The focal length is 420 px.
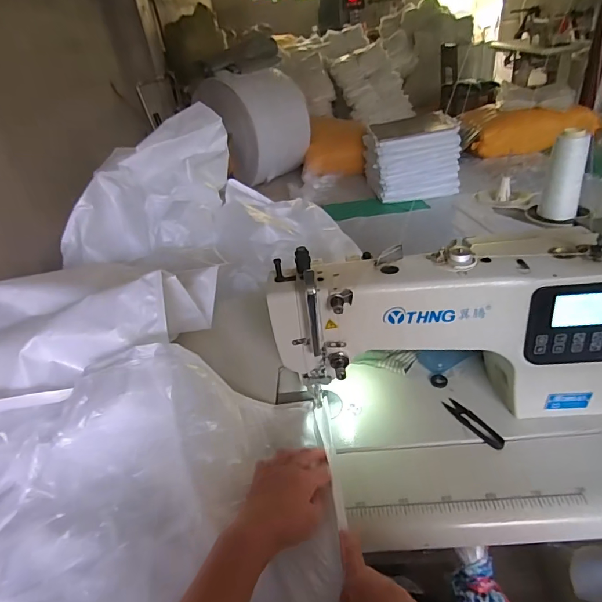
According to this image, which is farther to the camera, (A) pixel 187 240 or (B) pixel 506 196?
(A) pixel 187 240

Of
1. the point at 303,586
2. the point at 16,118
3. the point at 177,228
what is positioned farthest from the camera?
the point at 16,118

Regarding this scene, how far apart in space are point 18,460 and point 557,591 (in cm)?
118.5

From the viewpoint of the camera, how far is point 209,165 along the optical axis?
1438 mm

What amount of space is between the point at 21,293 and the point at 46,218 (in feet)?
4.89

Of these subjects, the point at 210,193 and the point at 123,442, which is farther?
the point at 210,193

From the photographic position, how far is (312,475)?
0.49 m

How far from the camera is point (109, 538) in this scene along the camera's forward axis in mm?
488

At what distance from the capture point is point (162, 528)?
1.575ft

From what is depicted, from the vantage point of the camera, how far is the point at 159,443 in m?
0.55

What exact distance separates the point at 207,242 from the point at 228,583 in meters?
1.03

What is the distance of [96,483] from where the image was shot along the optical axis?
54.8 cm

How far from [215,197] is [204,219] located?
16.3 cm

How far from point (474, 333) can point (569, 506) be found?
0.22 meters

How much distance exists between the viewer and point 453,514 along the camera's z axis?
48.8cm

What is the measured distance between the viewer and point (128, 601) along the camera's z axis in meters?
0.44

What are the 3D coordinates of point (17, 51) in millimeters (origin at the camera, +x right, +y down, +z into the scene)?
(-1301, -1141, 1905)

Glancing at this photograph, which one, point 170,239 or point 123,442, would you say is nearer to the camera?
point 123,442

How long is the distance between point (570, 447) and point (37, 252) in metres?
2.23

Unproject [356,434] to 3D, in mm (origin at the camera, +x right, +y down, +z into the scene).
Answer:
(80, 192, 598)

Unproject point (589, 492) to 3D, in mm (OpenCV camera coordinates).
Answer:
(337, 224, 486)

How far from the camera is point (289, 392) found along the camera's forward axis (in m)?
0.67

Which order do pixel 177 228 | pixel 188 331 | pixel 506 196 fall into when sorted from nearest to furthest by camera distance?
1. pixel 188 331
2. pixel 506 196
3. pixel 177 228
